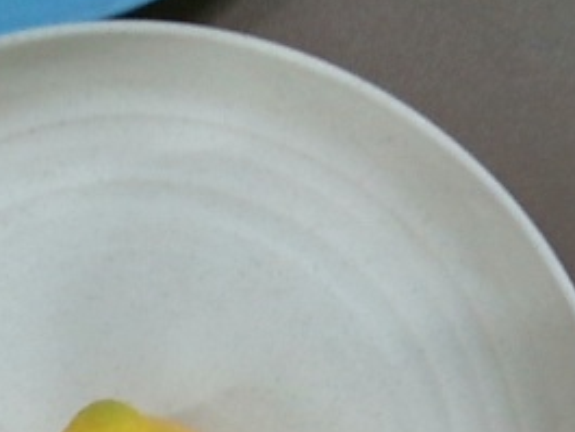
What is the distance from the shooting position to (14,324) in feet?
0.646

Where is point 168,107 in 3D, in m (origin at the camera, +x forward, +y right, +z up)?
(0.190, -0.027, 0.024)

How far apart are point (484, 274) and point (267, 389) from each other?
57mm

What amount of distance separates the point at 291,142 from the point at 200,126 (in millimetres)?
21

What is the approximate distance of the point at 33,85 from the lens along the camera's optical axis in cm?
18.2

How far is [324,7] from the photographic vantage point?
214mm

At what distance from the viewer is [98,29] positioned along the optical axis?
0.580 ft

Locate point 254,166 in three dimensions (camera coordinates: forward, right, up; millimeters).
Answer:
(196, -8, 11)

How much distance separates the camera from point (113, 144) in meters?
0.193

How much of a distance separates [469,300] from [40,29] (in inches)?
4.33

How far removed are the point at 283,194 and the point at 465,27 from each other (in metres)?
0.063

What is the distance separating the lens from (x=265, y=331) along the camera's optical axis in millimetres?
200

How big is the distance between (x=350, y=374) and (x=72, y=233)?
0.074 meters

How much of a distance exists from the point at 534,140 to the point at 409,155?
4.5 cm

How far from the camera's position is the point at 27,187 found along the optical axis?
0.193 m

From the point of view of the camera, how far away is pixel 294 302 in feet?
0.659

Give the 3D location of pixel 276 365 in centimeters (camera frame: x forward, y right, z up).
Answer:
(20.0, -0.3, -3.6)

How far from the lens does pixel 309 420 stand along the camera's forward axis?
0.200 meters
